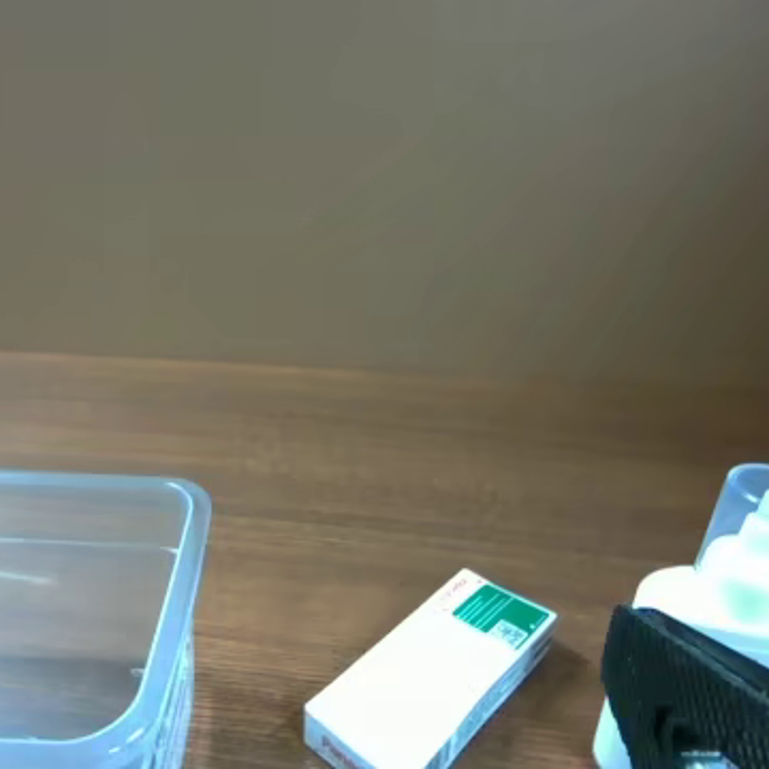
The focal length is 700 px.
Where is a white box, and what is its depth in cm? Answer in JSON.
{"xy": [398, 714], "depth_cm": 27.4}
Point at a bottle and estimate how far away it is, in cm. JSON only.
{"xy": [735, 597], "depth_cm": 22.3}
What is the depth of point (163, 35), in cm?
53.4
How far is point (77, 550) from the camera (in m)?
0.297
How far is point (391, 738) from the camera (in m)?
0.264
